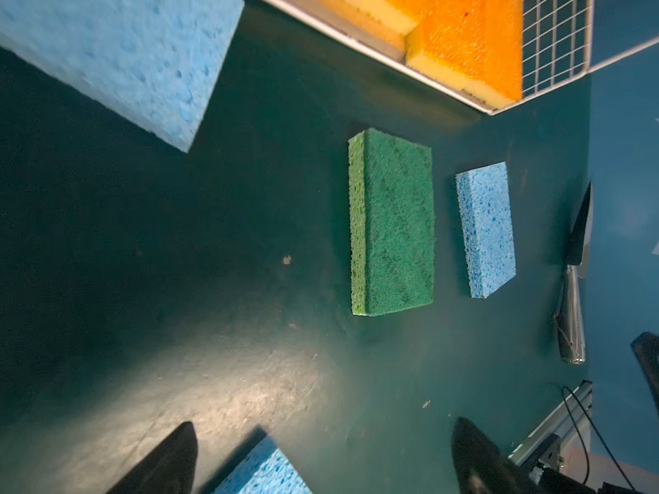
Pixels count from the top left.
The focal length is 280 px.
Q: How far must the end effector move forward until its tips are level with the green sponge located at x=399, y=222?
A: Roughly 0.12 m
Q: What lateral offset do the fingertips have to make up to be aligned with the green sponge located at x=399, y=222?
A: Right 0.05 m
